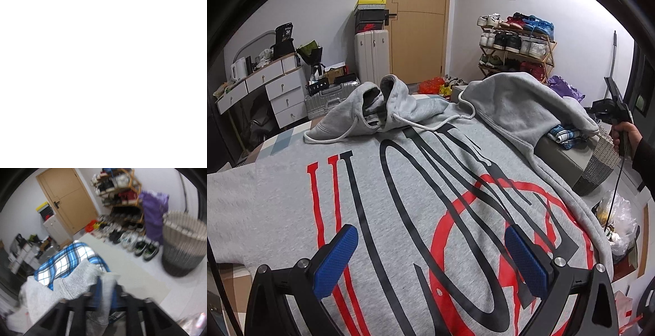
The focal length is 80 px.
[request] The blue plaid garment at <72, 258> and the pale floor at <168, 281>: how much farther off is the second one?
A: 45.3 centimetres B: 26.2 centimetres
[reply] B
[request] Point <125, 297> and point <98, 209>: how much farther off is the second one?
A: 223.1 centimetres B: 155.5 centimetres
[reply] B
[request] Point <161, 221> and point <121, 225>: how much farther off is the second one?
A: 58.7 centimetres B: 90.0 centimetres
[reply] A
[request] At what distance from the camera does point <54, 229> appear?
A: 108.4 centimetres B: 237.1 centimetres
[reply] A
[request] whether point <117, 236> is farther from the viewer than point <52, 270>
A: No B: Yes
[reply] B
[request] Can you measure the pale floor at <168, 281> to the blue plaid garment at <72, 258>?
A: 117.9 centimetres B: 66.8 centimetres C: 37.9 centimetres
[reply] B
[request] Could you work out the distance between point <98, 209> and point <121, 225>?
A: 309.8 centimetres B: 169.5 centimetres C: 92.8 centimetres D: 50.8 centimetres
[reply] C
